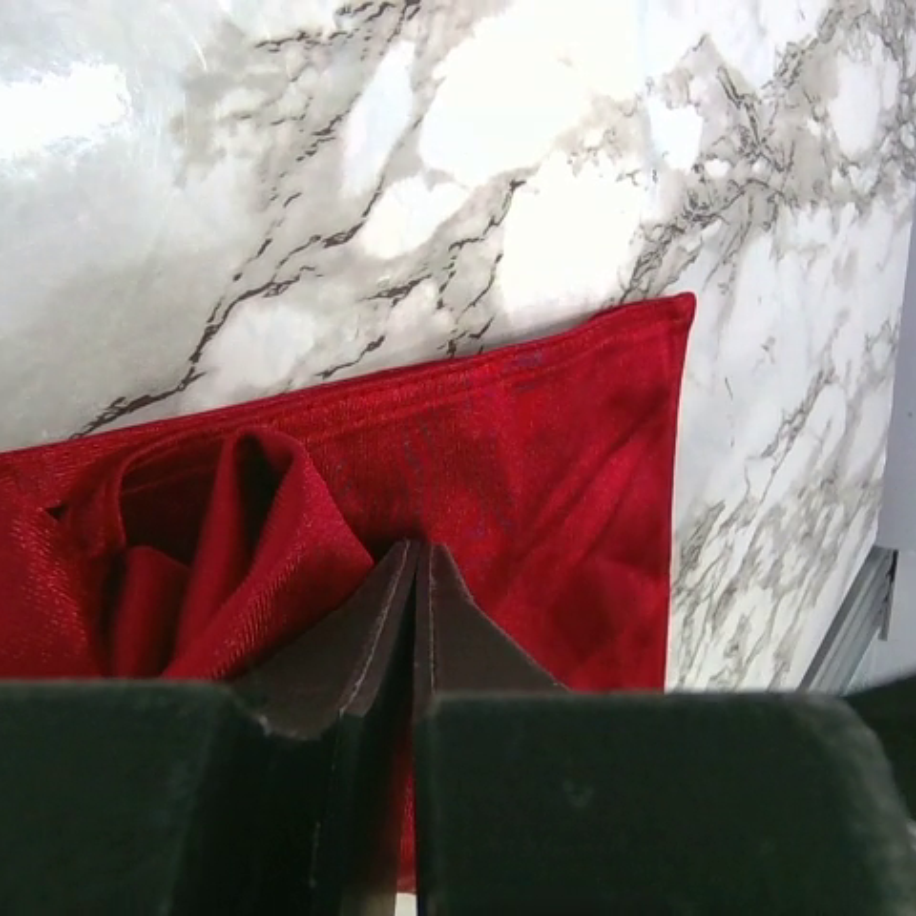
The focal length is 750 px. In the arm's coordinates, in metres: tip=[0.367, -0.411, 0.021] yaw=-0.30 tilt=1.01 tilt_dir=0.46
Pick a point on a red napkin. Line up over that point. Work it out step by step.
Red napkin: at (172, 548)
Where the gripper would land: (399, 555)
Offset right in the image ≈ -0.049 m
Offset up in the image ≈ 0.016 m
Image right, in the arm's axes = (cos(yaw), sin(yaw)) = (cos(-0.30), sin(-0.30)) = (0.955, -0.296)
Image up, in the arm's axes = (-sin(yaw), cos(yaw)) = (0.296, 0.955)
Move = offset right × image right + offset up × image up = -0.049 × (0.955, -0.296) + 0.016 × (0.296, 0.955) = (-0.042, 0.030) m
New position = tip + move = (0.367, -0.411) + (-0.042, 0.030) = (0.325, -0.381) m
Distance to move = √((-0.042)² + 0.030²) = 0.052 m
Lined up before moving (within 0.02 m)? 0.052 ≥ 0.02, so no
